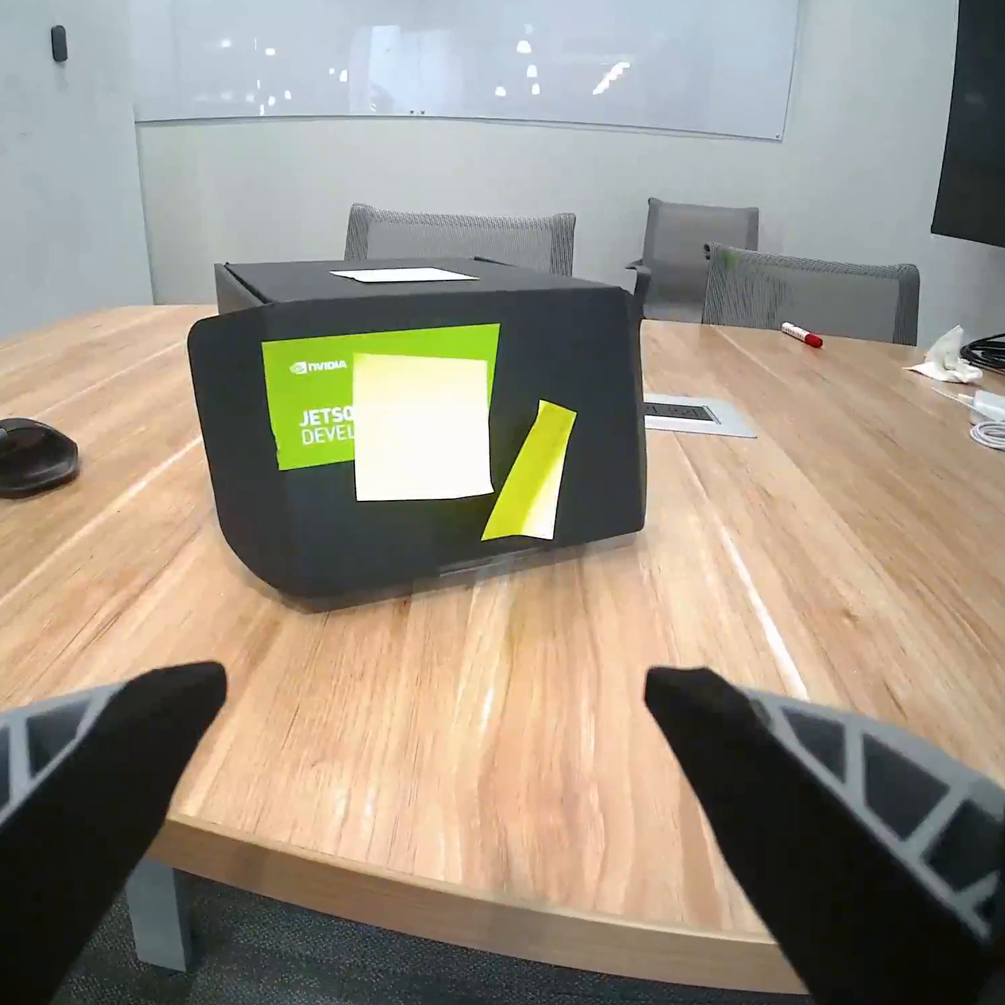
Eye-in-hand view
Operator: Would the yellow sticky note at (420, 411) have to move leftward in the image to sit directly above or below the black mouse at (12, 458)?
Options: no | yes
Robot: yes
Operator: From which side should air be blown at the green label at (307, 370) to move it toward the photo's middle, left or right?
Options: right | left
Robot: left
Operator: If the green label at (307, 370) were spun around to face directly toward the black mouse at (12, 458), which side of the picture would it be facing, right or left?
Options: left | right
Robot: left
